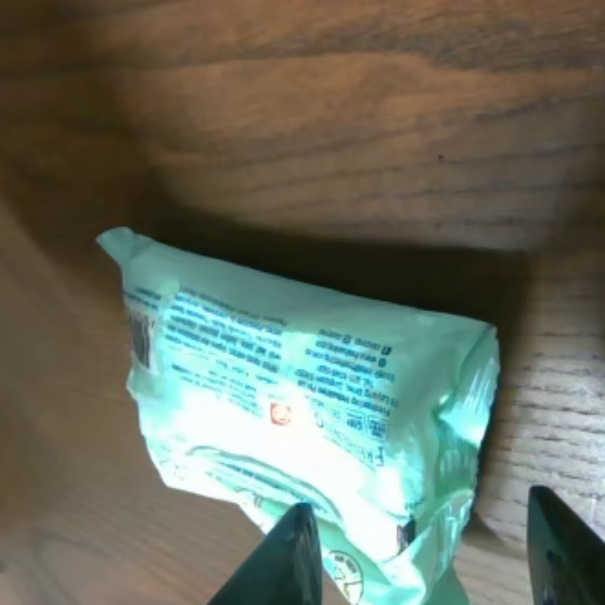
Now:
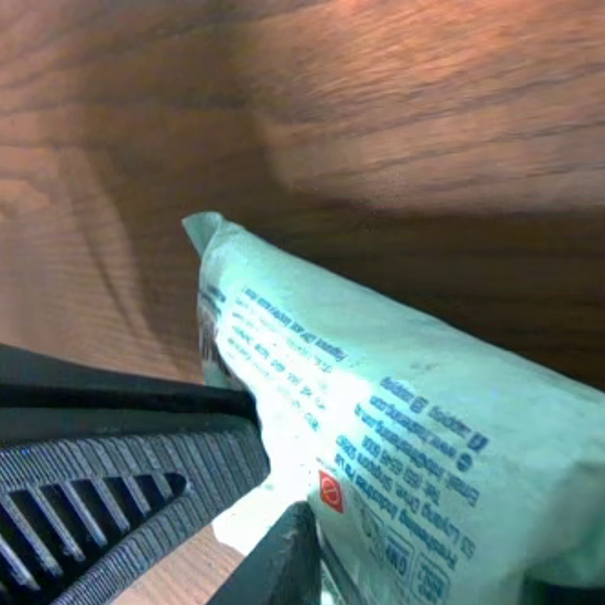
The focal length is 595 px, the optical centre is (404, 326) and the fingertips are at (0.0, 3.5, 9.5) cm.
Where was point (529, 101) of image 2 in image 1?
[349, 152]
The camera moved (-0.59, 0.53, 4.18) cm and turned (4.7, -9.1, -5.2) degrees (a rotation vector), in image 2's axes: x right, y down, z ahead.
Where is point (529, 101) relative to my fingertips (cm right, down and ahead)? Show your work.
In image 1: (349, 152)
Lens distortion: small
With the camera's turn undone = (349, 152) rotated by (-4.7, 9.1, 5.2) degrees = (457, 204)
Shift in y = 204 - 101 = 103 px
Pixels from centre = 204 - 326 = -122 px
Depth = (focal length * move down - pixels from centre * move ahead) / shift = (595 * 0.53 - (-122) * 4.18) / 103 = (315.35 - (-509.96)) / 103 = 825.31 / 103 = 8.0 cm
Right of the camera = (x - centre x) * depth / focal length = (529 - 404) * 8.0 / 595 = 1.7 cm
Down from the camera = (y - centre y) * depth / focal length = (101 - 326) * 8.0 / 595 = -3.0 cm
From the fingertips = (right, down, depth) - fingertips = (1.7, -3.0, 8.0) - (0.0, 3.5, 9.5) = (1.7, -6.5, -1.5) cm
Would the fingertips close on that exact spot? no
